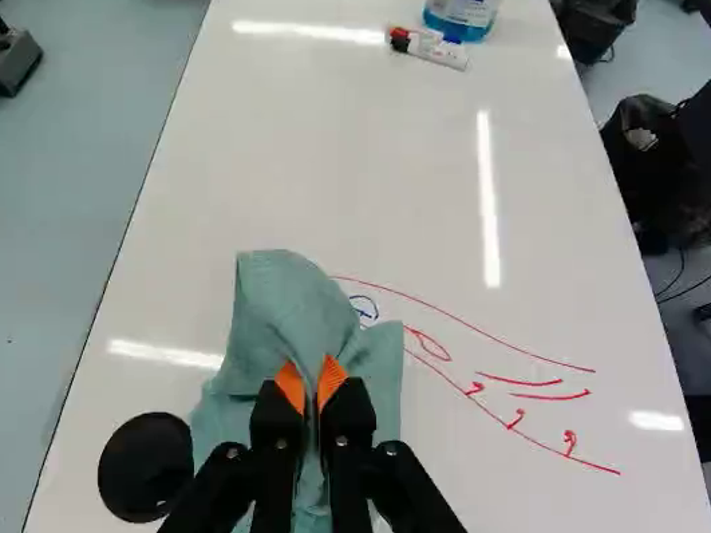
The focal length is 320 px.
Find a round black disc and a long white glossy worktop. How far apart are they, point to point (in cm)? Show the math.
Round black disc: pixel (145, 469), depth ≈ 27.5 cm
Long white glossy worktop: pixel (271, 156), depth ≈ 41.6 cm
Difference in the image plane ≈ 35.4 cm
Depth difference = 41.6 − 27.5 = 14.1 cm
Straight-line distance = √(difference in the image plane² + depth difference²) = √(35.4² + 14.1²) = 38.1 cm
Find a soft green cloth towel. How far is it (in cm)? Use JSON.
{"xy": [280, 300], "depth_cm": 18.7}
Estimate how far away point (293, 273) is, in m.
0.20
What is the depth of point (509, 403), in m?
0.30
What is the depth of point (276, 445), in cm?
12.5
